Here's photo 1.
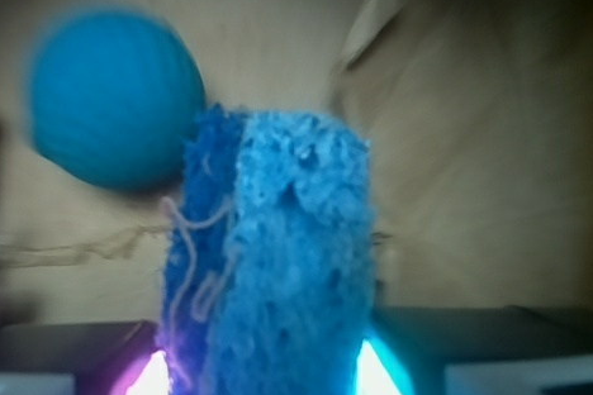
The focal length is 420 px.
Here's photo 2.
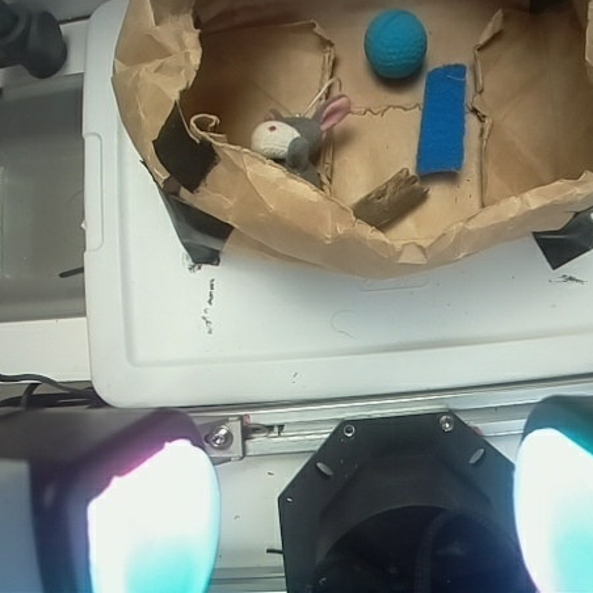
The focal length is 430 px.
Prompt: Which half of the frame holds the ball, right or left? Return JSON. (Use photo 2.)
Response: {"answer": "right"}

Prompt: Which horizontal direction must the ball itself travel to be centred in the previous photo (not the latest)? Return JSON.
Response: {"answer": "right"}

